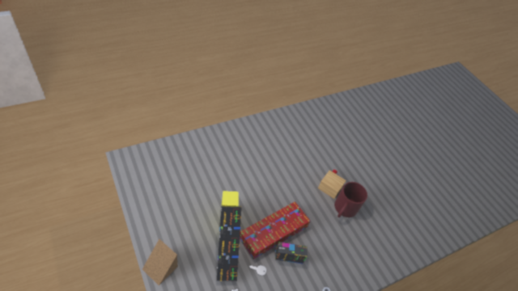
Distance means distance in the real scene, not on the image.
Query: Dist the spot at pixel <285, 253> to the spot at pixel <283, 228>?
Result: 7.8cm
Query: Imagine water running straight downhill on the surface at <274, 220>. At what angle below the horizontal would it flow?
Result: 0°
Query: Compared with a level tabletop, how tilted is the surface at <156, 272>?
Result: 50°
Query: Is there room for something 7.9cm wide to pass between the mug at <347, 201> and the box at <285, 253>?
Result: Yes
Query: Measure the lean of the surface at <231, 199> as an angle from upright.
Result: 90°
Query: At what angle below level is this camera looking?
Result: 50°
